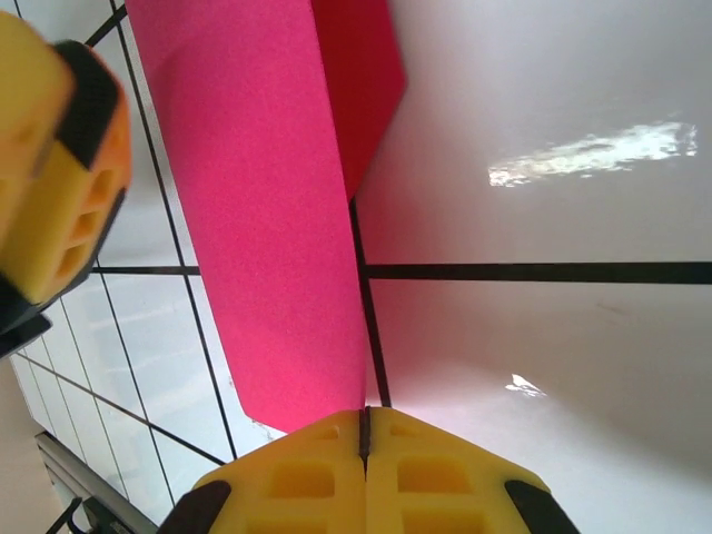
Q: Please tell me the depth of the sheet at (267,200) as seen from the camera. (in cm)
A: Somewhere near 12.2 cm.
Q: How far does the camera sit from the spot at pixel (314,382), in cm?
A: That's 13.4 cm.
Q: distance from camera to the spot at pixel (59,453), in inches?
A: 20.5 in or so.
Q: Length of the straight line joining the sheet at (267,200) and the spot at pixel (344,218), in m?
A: About 0.028 m.
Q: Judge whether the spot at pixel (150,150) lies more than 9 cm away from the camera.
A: yes
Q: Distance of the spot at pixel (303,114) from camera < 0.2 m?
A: yes
